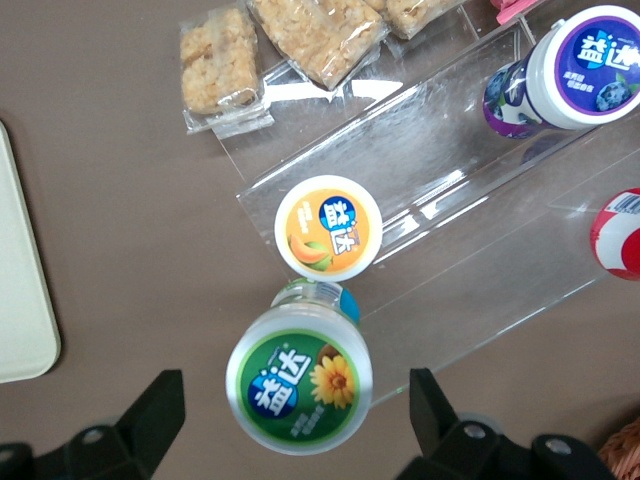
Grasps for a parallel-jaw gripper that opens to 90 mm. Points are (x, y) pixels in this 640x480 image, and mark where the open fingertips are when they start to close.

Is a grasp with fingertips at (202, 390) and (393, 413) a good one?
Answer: Yes

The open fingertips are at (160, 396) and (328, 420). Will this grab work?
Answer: No

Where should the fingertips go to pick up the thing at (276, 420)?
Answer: [[219, 341], [391, 368]]

